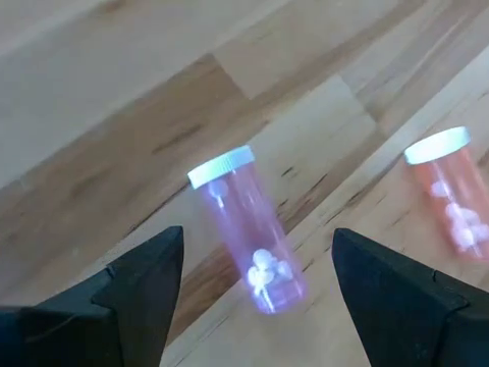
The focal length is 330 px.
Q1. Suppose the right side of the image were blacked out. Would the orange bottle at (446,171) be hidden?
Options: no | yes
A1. yes

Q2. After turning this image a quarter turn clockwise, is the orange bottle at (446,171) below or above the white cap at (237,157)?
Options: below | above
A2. below

